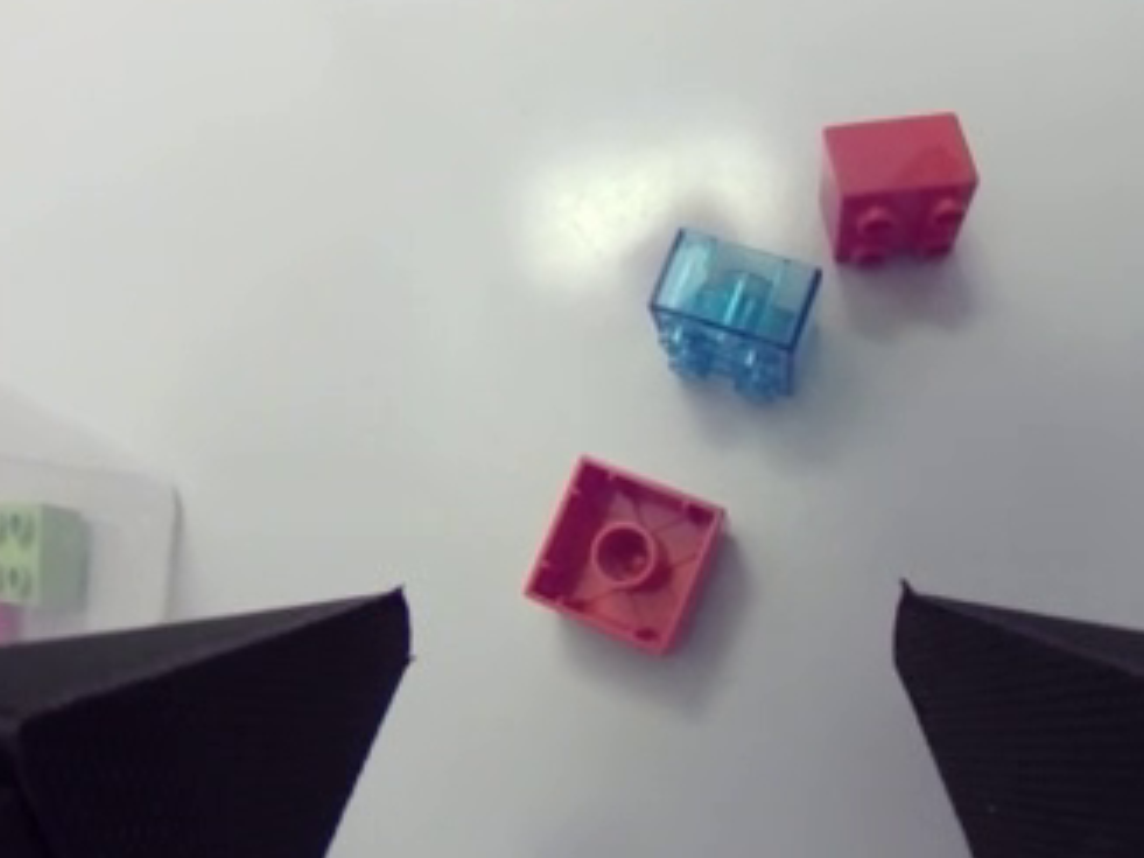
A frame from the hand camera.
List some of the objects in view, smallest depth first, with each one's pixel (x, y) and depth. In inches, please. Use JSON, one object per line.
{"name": "translucent blue toy block", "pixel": [736, 313], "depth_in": 6.2}
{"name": "red toy block", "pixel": [890, 187], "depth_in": 6.2}
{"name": "red toy block", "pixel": [627, 558], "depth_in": 6.4}

